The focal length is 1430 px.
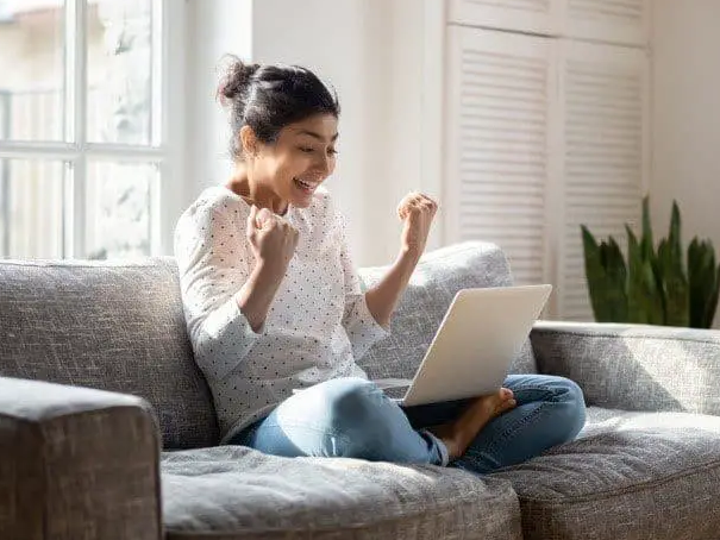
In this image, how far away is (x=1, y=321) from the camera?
246 centimetres

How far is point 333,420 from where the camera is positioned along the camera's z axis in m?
2.37

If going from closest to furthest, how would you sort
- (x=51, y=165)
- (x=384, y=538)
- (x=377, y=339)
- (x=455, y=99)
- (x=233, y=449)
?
1. (x=384, y=538)
2. (x=233, y=449)
3. (x=377, y=339)
4. (x=51, y=165)
5. (x=455, y=99)

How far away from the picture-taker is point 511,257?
4.42m

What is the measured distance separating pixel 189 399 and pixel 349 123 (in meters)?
1.51

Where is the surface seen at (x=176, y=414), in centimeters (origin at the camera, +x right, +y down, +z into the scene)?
(-34, 27, 263)

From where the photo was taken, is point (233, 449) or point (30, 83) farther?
point (30, 83)

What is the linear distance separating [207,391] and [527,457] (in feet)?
2.02

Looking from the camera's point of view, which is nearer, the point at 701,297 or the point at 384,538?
the point at 384,538

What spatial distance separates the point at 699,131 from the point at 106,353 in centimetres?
280

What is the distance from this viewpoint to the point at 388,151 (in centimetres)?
410

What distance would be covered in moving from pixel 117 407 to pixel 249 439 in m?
0.79

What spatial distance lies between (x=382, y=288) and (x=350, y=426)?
671mm

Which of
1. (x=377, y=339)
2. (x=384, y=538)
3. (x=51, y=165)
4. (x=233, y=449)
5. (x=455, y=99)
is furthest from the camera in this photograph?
(x=455, y=99)

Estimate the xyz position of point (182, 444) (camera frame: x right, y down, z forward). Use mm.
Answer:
(-327, 322, 2627)

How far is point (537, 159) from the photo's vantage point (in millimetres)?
4471

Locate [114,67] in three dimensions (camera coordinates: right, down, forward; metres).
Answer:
(-0.63, -0.52, 3.66)

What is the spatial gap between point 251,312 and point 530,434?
0.60m

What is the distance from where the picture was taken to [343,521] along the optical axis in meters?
2.04

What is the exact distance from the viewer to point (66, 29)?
356 cm

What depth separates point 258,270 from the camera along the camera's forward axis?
96.8 inches

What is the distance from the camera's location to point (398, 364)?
10.2 ft
